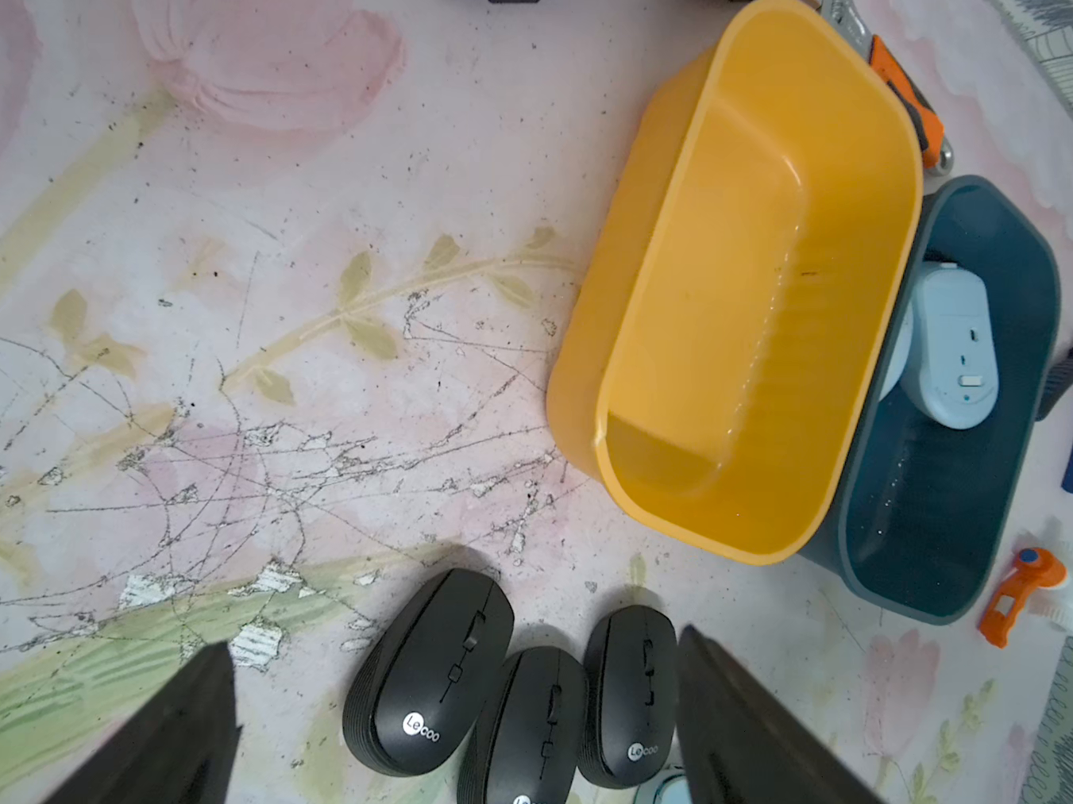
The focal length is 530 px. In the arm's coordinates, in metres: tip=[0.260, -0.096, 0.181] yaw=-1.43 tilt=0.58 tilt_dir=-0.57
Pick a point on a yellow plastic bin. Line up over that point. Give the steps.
Yellow plastic bin: at (715, 362)
Going straight down, the gripper lands at: (321, 474)
Error right in the picture ≈ 0.238 m
Error up in the picture ≈ 0.047 m
Picture right, in the arm's axes = (cos(yaw), sin(yaw)) = (cos(-1.43), sin(-1.43)) = (0.140, -0.990)
Picture up, in the arm's axes = (-sin(yaw), cos(yaw)) = (0.990, 0.140)
Move = error right * picture right + error up * picture up = 0.238 * (0.140, -0.990) + 0.047 * (0.990, 0.140) = (0.080, -0.229) m
New position = tip + move = (0.260, -0.096) + (0.080, -0.229) = (0.340, -0.325) m
Length of the move = sqrt(0.080^2 + (-0.229)^2) = 0.243 m
Already lined up (within 0.02 m)? 0.243 >= 0.02, so no
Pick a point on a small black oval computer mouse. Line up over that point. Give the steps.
Small black oval computer mouse: at (631, 650)
Going straight down, the gripper lands at: (321, 474)
Error right in the picture ≈ 0.166 m
Error up in the picture ≈ -0.104 m
Picture right, in the arm's axes = (cos(yaw), sin(yaw)) = (cos(-1.43), sin(-1.43)) = (0.140, -0.990)
Picture up, in the arm's axes = (-sin(yaw), cos(yaw)) = (0.990, 0.140)
Move = error right * picture right + error up * picture up = 0.166 * (0.140, -0.990) + (-0.104) * (0.990, 0.140) = (-0.080, -0.179) m
New position = tip + move = (0.260, -0.096) + (-0.080, -0.179) = (0.180, -0.275) m
Length of the move = sqrt((-0.080)^2 + (-0.179)^2) = 0.196 m
Already lined up (within 0.02 m)? 0.196 >= 0.02, so no
